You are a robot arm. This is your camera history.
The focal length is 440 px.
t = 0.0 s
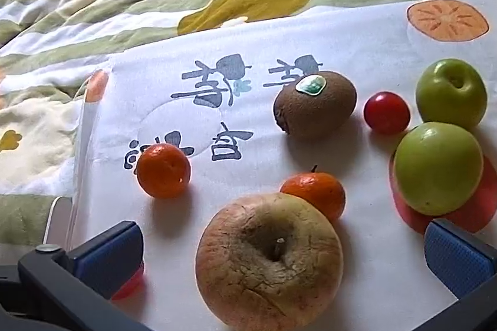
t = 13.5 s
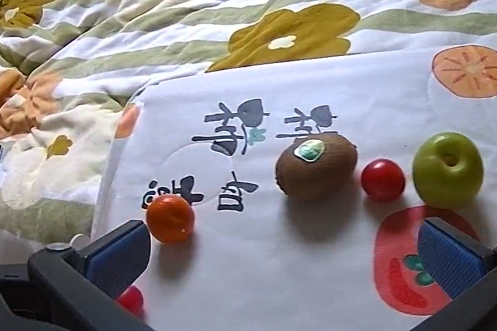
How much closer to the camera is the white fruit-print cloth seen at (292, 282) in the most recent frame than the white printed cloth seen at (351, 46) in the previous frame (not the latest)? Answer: 0.108 m
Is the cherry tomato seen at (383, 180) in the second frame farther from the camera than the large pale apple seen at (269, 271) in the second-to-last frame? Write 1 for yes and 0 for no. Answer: 1
